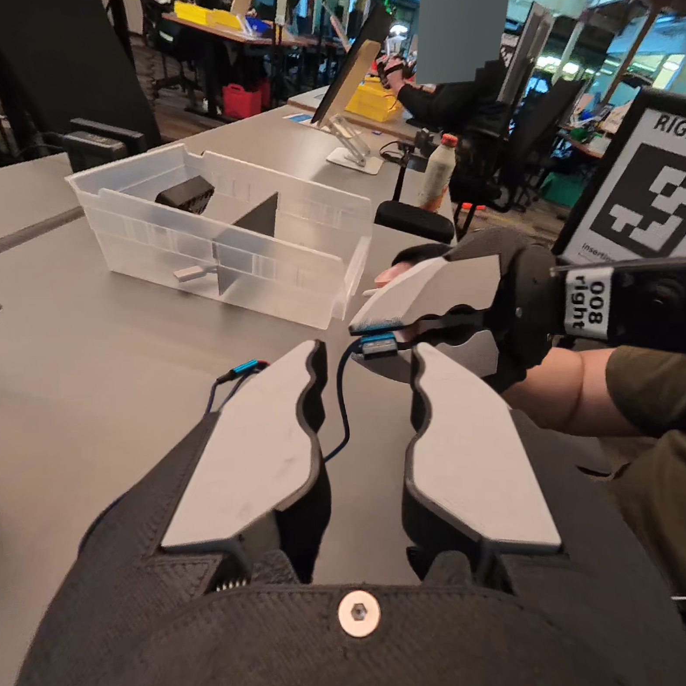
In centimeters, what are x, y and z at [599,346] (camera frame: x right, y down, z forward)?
(139.1, 2.3, 178.2)

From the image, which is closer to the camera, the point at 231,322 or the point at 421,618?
the point at 421,618

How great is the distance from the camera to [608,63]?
489.2cm

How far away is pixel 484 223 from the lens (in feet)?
10.812

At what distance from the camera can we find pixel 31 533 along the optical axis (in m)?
0.222

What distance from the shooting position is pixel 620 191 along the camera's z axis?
0.624 meters

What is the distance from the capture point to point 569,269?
208mm

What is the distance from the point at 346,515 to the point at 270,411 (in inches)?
7.99

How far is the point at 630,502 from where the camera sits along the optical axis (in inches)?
11.35

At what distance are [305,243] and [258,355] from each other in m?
0.258

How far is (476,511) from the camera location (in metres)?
0.063

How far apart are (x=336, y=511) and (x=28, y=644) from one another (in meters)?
0.177

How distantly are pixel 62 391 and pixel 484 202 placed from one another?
2.305 m

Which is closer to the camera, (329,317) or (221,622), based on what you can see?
(221,622)

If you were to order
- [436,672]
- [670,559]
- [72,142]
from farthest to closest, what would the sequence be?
[72,142], [670,559], [436,672]

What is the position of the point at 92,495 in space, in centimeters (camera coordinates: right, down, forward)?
(-16.8, 10.4, 24.4)

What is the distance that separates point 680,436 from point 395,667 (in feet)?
1.270

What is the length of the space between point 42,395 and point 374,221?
717 millimetres

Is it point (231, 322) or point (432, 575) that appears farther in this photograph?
point (231, 322)

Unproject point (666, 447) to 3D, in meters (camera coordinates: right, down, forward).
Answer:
(0.296, 0.095, 0.290)

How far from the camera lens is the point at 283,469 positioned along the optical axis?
0.076m

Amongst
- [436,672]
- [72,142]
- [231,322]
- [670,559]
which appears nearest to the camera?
[436,672]

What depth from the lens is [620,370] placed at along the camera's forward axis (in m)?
0.352
